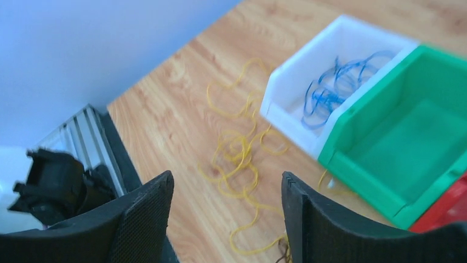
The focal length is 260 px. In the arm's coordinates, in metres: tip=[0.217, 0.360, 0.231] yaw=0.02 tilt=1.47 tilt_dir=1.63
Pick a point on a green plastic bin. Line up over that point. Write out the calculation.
Green plastic bin: pixel (413, 133)
Going straight down, the gripper lands at: (290, 255)
Error right in the picture ≈ 0.177 m
Error up in the picture ≈ 0.135 m
Picture right, in the arm's axes = (cos(yaw), sin(yaw)) = (cos(0.02), sin(0.02)) = (1.000, 0.020)
Picture up, in the arm's axes = (-sin(yaw), cos(yaw)) = (-0.020, 1.000)
Move = error right × picture right + error up × picture up = 0.177 × (1.000, 0.020) + 0.135 × (-0.020, 1.000) = (0.174, 0.139) m
Goal = tip + move = (0.217, 0.360) + (0.174, 0.139) = (0.391, 0.499) m
Length of the move = √(0.174² + 0.139²) = 0.223 m
Lined up before the move (within 0.02 m)? 0.223 ≥ 0.02, so no
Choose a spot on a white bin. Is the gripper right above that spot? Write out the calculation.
White bin: pixel (350, 39)
Going straight down, the gripper lands at: (290, 255)
Error right in the picture ≈ 0.130 m
Error up in the picture ≈ 0.274 m
Picture right, in the arm's axes = (cos(yaw), sin(yaw)) = (cos(0.02), sin(0.02)) = (1.000, 0.020)
Picture up, in the arm's axes = (-sin(yaw), cos(yaw)) = (-0.020, 1.000)
Move = error right × picture right + error up × picture up = 0.130 × (1.000, 0.020) + 0.274 × (-0.020, 1.000) = (0.125, 0.277) m
Goal = tip + move = (0.217, 0.360) + (0.125, 0.277) = (0.342, 0.637) m
Length of the move = √(0.125² + 0.277²) = 0.304 m
Lined up (within 0.02 m)? 0.304 ≥ 0.02, so no
